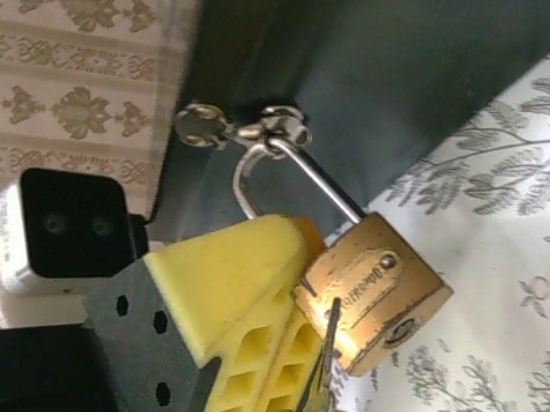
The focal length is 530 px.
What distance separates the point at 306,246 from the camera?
0.131 meters

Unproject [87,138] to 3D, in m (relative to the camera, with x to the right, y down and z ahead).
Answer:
(-0.244, -0.087, 0.706)

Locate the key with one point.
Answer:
(323, 357)

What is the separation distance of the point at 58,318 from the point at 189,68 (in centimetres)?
11.2

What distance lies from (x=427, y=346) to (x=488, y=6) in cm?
10.4

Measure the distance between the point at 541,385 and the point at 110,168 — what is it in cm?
66.0

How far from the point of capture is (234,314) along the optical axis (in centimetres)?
12.1

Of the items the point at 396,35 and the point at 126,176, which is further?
the point at 126,176

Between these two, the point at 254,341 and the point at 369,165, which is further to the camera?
the point at 369,165

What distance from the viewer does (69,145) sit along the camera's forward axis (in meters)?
0.700

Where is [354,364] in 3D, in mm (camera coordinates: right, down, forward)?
(18, 36, 118)

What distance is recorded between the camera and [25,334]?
15.7 centimetres

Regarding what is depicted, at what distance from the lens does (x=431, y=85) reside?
0.138 metres

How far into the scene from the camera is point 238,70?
0.417 feet

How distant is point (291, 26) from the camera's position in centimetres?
11.5

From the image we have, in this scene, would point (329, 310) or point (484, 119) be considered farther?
point (484, 119)

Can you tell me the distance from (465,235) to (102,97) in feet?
2.120

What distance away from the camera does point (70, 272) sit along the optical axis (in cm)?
18.3
